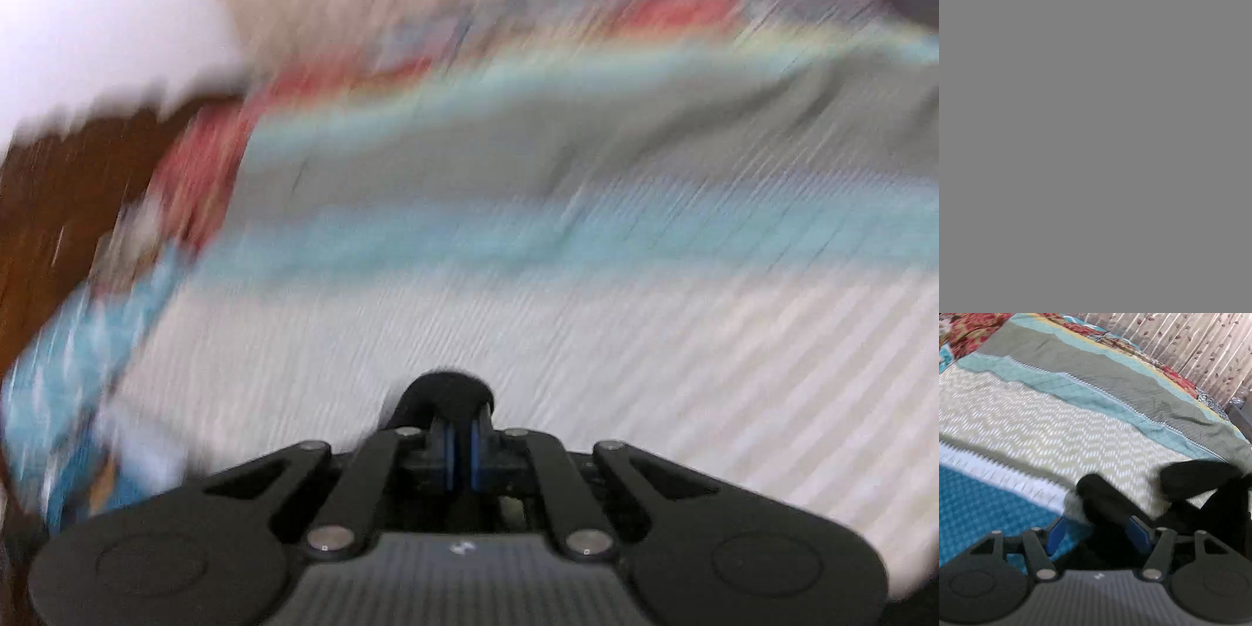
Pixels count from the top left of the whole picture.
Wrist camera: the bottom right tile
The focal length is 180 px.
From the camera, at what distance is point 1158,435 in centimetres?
53.6

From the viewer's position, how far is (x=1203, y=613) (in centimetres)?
3.3

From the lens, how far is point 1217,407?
2.725ft

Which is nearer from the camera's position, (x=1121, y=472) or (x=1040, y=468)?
(x=1040, y=468)

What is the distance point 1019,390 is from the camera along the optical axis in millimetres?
415

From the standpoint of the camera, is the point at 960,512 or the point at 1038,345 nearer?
the point at 960,512

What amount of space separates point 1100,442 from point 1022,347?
44.9 centimetres

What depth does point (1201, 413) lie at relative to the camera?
658mm

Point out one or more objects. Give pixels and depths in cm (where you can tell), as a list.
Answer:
- bed (1037, 433): 33.6 cm
- pants (1186, 506)

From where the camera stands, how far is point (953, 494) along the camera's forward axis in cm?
19.4

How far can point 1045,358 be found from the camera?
0.488m

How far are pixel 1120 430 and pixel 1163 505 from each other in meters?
0.224

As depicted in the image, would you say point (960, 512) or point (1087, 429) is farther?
point (1087, 429)

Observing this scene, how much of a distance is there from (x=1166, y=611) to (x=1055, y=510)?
0.227 m

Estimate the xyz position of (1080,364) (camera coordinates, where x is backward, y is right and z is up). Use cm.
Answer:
(-52.3, -4.9, 34.7)

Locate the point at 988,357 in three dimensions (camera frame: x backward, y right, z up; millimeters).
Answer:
(-420, -342, 365)

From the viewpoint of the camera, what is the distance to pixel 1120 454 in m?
0.403

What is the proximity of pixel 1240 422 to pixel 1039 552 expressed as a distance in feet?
4.828
